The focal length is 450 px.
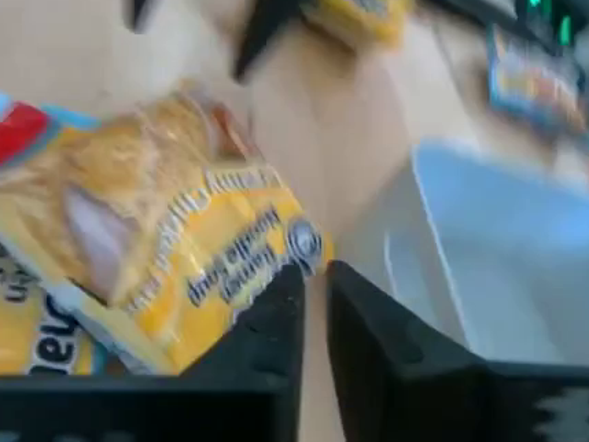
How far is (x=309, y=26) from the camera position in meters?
0.374

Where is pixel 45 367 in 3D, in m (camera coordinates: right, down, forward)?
(-0.075, 0.044, 0.129)

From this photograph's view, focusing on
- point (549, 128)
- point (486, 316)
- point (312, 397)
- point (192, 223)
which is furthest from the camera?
point (549, 128)

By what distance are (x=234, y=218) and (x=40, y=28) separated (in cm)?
16.4

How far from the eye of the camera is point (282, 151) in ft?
0.916

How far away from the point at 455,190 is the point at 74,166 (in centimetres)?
19.9

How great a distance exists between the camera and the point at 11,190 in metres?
0.132

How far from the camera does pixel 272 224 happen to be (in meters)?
0.194

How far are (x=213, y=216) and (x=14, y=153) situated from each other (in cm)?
7.6

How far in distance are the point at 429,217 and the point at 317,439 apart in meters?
0.107

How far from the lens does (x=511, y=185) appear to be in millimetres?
261

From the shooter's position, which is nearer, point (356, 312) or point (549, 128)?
point (356, 312)

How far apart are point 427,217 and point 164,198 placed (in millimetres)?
106

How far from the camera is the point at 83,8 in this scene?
0.255 m

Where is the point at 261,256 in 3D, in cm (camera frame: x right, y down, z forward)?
(-1.4, 1.4, 18.2)

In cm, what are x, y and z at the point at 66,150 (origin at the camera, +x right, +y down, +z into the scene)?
(-8.1, -2.5, 15.3)

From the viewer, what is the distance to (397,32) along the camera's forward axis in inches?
13.94

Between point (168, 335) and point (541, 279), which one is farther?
point (541, 279)

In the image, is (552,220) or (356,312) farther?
(552,220)

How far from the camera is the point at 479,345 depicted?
0.909 feet

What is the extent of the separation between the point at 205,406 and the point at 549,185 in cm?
28.3

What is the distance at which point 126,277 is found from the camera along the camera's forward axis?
136 mm

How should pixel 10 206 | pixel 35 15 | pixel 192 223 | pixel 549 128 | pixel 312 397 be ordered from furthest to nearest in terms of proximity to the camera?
pixel 549 128 > pixel 35 15 > pixel 312 397 > pixel 192 223 > pixel 10 206
